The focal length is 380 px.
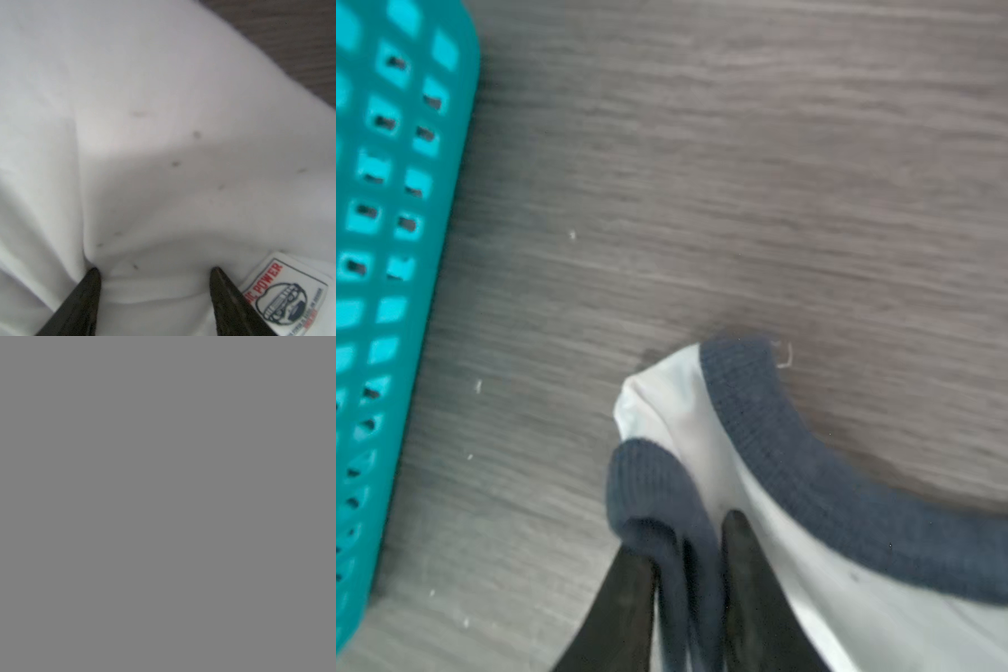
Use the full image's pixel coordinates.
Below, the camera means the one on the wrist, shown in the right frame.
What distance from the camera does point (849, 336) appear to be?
3.63 inches

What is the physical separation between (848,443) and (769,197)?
2.40 inches

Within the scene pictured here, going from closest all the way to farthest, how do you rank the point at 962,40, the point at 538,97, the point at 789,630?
the point at 789,630
the point at 962,40
the point at 538,97

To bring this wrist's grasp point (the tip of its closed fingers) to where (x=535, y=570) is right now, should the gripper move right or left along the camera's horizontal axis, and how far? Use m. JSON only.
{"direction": "left", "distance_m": 0.042}

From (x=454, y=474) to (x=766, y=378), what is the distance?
0.10 metres

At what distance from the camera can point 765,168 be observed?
0.313 ft

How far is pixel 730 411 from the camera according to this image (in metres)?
0.10

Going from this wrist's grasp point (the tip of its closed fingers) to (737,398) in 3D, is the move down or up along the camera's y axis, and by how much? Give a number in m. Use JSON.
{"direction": "up", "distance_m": 0.033}

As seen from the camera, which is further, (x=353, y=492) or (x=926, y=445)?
(x=353, y=492)

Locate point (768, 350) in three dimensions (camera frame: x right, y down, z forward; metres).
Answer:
(0.025, 0.003, 0.096)

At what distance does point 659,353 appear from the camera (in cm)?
10.3

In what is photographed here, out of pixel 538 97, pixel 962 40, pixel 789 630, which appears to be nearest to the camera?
pixel 789 630

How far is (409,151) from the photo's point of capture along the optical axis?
9.6cm

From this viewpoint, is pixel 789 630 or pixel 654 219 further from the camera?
pixel 654 219

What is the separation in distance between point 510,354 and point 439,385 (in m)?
0.03

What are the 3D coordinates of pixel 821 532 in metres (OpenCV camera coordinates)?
(0.037, 0.045, 0.094)

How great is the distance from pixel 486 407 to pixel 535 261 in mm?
44

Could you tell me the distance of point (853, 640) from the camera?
0.09 metres

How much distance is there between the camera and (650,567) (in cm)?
7.8

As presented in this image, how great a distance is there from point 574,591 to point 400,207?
4.36 inches

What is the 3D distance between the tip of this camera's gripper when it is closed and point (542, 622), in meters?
0.05

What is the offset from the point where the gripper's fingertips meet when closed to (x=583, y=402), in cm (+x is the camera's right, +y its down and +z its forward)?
(-2.7, -3.0, 1.3)

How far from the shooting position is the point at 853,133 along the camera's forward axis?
9.0cm

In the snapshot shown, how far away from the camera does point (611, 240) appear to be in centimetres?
10.5

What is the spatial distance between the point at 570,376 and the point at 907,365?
8.8 centimetres

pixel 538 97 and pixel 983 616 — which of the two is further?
pixel 538 97

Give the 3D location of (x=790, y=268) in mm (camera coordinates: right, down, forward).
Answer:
(30, -16, 95)
